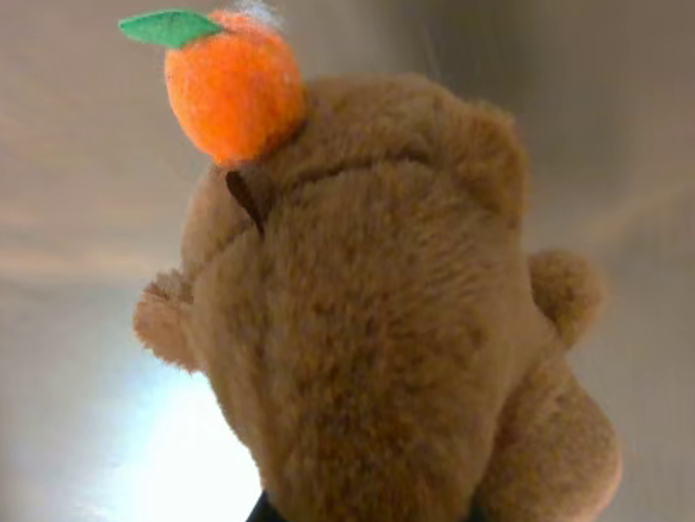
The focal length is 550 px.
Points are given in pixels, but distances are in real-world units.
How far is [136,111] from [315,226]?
9.22 inches

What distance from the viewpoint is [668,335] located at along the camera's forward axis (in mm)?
262

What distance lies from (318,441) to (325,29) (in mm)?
240

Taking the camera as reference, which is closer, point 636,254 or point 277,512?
point 277,512

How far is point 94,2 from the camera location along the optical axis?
27.5cm

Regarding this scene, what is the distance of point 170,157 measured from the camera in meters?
0.28

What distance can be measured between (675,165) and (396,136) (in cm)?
22.9

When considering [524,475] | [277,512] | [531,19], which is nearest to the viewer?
[277,512]

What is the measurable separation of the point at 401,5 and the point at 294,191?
216 mm

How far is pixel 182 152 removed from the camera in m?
0.28

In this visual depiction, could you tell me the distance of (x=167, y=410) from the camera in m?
0.29

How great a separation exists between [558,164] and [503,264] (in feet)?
0.67

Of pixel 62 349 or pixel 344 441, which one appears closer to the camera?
pixel 344 441

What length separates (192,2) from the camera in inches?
10.66

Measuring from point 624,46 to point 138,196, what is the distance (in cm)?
24.7

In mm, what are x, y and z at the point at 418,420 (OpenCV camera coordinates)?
(9, 20, 69)

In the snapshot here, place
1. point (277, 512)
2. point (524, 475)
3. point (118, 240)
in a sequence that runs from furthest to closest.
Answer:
1. point (118, 240)
2. point (524, 475)
3. point (277, 512)

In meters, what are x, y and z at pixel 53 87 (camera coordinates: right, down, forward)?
(-0.147, -0.087, 0.280)

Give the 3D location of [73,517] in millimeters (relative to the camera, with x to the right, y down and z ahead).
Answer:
(-146, 137, 296)

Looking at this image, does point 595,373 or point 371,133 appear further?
point 595,373

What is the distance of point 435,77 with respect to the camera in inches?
10.39

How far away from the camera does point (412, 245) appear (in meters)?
0.08

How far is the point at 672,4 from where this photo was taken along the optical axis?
0.25m
